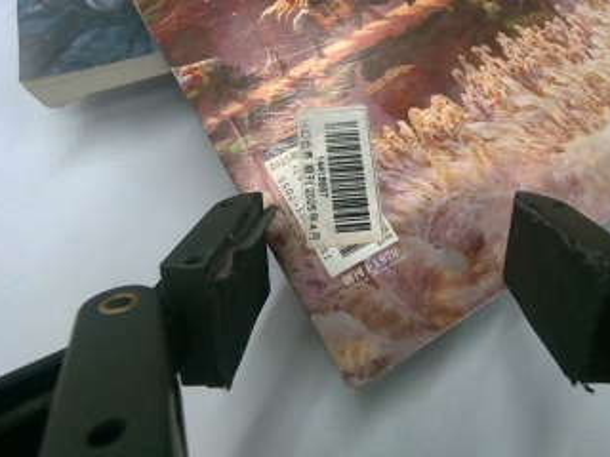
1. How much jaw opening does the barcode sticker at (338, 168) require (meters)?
Something like 0.019 m.
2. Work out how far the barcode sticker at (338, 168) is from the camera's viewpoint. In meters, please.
Looks like 0.104 m.
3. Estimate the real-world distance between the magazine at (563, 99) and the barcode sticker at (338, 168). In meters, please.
Around 0.072 m.
